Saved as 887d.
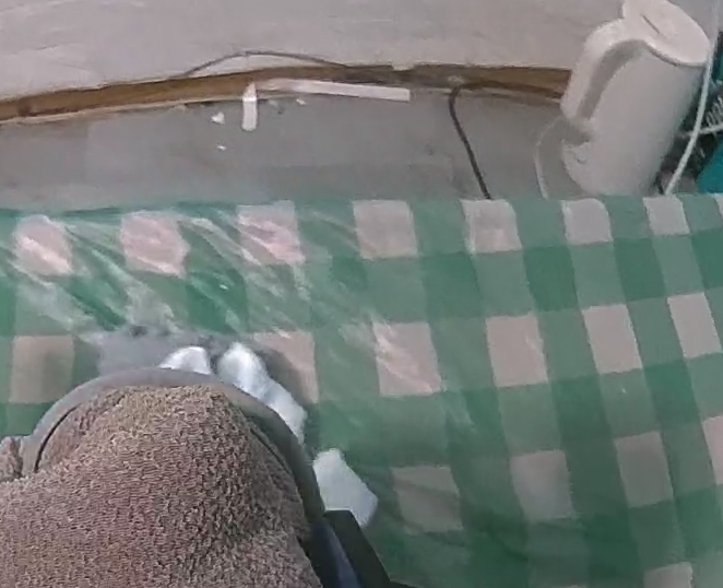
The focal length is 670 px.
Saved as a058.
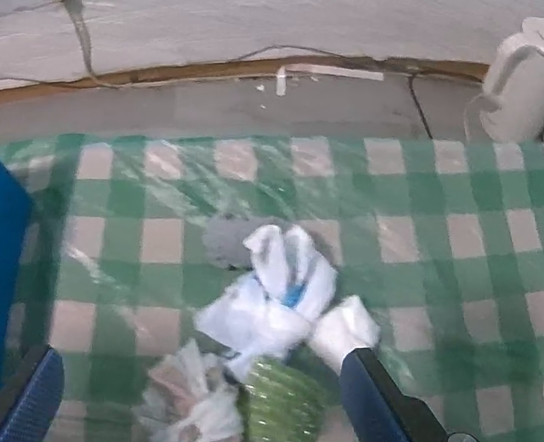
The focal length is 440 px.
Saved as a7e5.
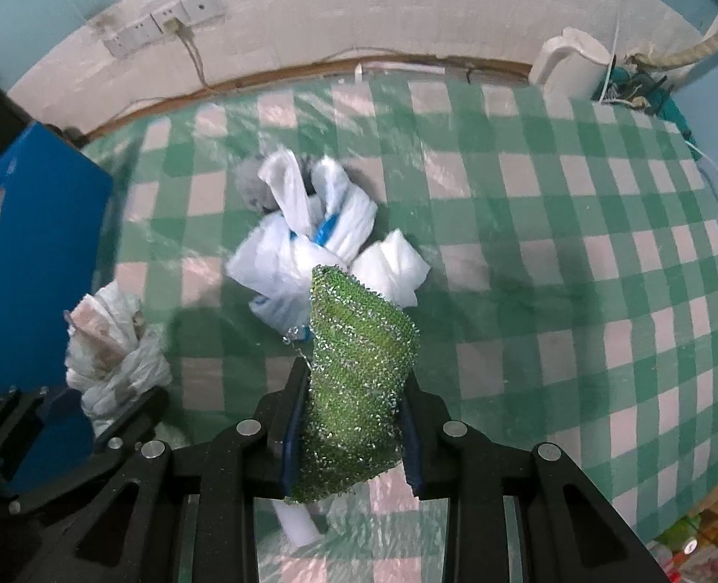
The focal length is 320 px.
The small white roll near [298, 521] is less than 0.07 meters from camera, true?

No.

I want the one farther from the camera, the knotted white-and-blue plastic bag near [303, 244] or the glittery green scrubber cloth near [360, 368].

The knotted white-and-blue plastic bag.

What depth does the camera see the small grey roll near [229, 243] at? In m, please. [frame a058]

0.285 meters.

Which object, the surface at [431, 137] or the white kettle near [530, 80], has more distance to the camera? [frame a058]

The surface at [431, 137].

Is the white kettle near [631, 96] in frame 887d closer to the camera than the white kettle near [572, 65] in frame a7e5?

No.

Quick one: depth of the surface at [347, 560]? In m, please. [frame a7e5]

0.153 meters.

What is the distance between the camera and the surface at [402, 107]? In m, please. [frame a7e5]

0.210 meters.

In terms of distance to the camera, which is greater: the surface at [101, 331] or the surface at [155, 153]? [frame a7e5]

The surface at [155, 153].

